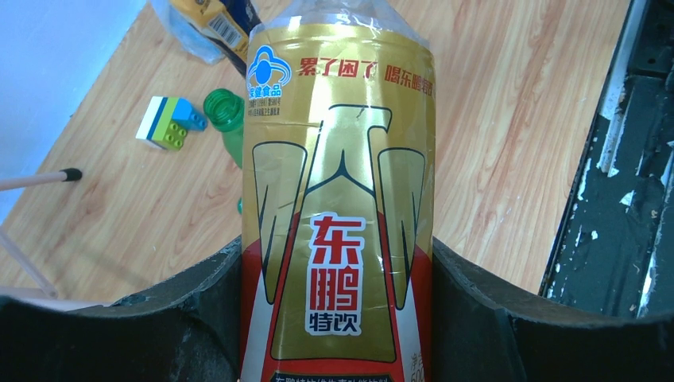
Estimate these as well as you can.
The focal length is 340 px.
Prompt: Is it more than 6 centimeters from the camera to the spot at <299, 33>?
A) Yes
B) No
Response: A

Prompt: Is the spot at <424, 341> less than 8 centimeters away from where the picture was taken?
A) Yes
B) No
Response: B

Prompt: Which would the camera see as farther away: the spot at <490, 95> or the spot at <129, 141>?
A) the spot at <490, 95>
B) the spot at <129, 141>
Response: B

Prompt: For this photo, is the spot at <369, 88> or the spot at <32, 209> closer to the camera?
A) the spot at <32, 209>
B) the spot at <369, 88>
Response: B

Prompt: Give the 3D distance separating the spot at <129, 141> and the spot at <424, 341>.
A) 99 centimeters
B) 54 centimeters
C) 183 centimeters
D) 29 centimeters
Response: B

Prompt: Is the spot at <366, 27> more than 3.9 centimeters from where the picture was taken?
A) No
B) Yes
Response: B

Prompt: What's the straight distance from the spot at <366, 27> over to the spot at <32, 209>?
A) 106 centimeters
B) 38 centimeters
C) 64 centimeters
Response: C

